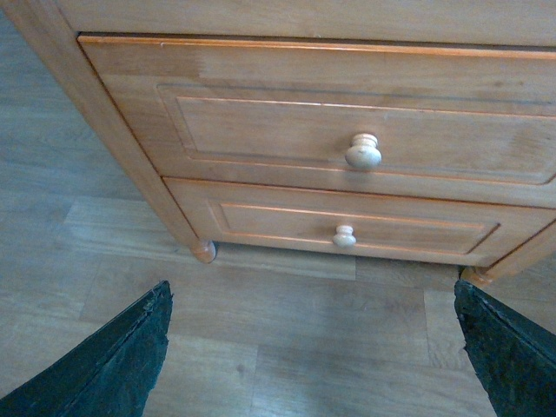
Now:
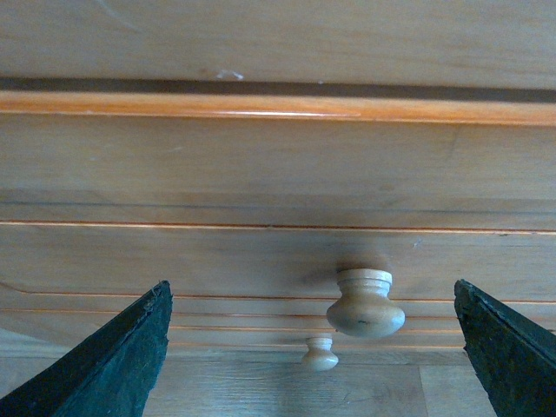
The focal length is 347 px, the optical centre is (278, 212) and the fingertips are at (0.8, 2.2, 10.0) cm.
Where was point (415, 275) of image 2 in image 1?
[389, 144]
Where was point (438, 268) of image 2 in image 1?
[399, 137]
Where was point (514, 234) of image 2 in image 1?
[426, 112]
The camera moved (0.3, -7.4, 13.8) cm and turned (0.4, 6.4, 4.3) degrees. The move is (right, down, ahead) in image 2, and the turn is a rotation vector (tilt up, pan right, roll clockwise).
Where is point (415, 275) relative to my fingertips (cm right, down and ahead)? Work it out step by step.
Same point in image 1: (389, 144)
Lens distortion: small
Without the rotation = (389, 144) rotated by (-0.4, -6.4, -4.3) degrees = (342, 142)
Shift in y = 142 - 275 = -133 px
Pixels from centre = 142 - 212 = -70 px
Depth = (focal length * move down - pixels from centre * move ahead) / shift = (347 * (-7.4) - (-70) * 13.8) / (-133) = (-2567.8 - (-966)) / (-133) = -1601.8 / (-133) = 12.0 cm
Right of the camera = (x - centre x) * depth / focal length = (415 - 278) * 12.0 / 347 = 4.7 cm
Down from the camera = (y - centre y) * depth / focal length = (275 - 212) * 12.0 / 347 = 2.2 cm
Offset = (right, down, depth) - fingertips = (4.7, 2.2, 12.0) - (0.8, 2.2, 10.0) = (3.9, 0.0, 2.0) cm
If I closed now, would that point be between the fingertips? no
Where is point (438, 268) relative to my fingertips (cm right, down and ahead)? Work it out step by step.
Same point in image 1: (399, 137)
Lens distortion: small
Without the rotation = (399, 137) rotated by (-0.4, -6.4, -4.3) degrees = (351, 135)
Shift in y = 135 - 268 = -133 px
Pixels from centre = 135 - 212 = -77 px
Depth = (focal length * move down - pixels from centre * move ahead) / shift = (347 * (-7.4) - (-77) * 13.8) / (-133) = (-2567.8 - (-1062.6)) / (-133) = -1505.2 / (-133) = 11.3 cm
Right of the camera = (x - centre x) * depth / focal length = (438 - 278) * 11.3 / 347 = 5.2 cm
Down from the camera = (y - centre y) * depth / focal length = (268 - 212) * 11.3 / 347 = 1.8 cm
Offset = (right, down, depth) - fingertips = (5.2, 1.8, 11.3) - (0.8, 2.2, 10.0) = (4.4, -0.4, 1.3) cm
If I closed now, would that point be between the fingertips? maybe
